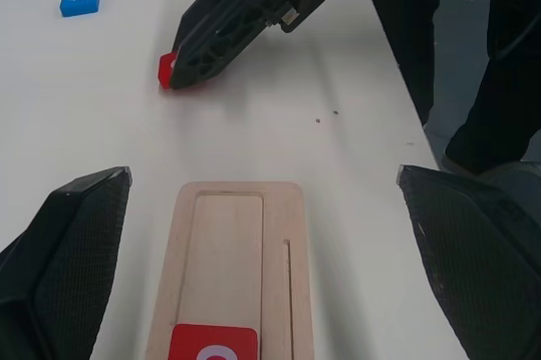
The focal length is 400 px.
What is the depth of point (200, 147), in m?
0.221
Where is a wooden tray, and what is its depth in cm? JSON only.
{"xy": [236, 262], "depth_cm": 16.7}
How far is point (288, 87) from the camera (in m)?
0.249
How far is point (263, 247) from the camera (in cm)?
17.1
